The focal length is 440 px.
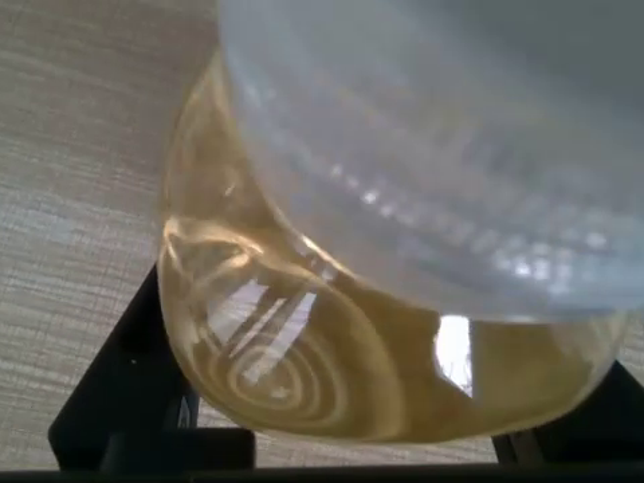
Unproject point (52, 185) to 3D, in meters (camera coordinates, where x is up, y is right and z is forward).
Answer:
(0.026, -0.124, 0.192)

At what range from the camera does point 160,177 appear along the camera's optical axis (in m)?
0.201

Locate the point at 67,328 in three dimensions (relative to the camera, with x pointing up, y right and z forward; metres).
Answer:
(-0.036, -0.107, 0.176)

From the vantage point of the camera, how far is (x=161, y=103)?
21.3 cm

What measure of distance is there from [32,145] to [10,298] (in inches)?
2.86

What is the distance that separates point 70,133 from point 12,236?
5.5 cm

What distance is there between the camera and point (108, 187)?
0.196 metres

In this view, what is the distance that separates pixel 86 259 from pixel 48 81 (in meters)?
0.095

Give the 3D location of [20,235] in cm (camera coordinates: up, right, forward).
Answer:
(0.3, -13.3, 18.3)

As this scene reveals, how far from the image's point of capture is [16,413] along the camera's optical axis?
0.537 feet

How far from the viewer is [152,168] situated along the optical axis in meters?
0.203

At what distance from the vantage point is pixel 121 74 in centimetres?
21.4

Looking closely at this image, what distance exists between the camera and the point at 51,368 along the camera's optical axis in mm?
170

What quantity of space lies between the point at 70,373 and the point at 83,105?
12.7cm

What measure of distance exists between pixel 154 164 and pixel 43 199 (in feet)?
0.171

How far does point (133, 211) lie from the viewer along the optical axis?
0.640 feet

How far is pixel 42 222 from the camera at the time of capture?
18.7 cm

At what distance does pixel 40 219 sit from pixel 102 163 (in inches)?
1.47
